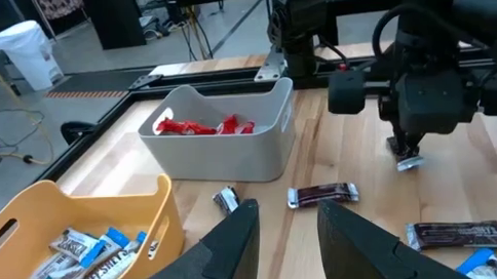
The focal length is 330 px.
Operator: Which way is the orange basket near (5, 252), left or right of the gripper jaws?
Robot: Left.
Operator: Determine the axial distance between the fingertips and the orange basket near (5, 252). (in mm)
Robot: 204 millimeters.
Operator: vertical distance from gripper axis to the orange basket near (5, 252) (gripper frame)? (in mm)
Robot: Down by 169 millimeters.
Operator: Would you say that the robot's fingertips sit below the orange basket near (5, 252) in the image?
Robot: No.
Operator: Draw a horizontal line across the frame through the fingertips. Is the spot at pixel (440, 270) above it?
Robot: No.
